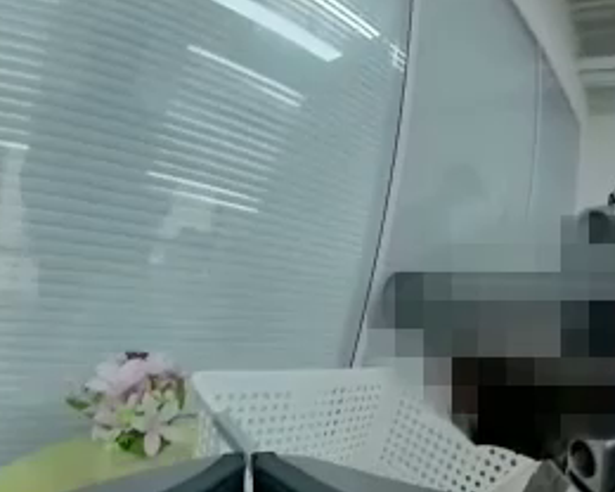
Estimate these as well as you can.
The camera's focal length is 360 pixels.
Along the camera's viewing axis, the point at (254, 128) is 68.8 cm out.
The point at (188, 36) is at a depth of 57.5 cm.
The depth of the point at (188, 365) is 64.9 cm.
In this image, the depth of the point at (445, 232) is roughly 116.6 cm.
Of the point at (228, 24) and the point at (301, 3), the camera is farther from the point at (301, 3).
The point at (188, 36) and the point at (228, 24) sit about 9.2 cm from each other.
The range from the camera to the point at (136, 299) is 56.8 cm.
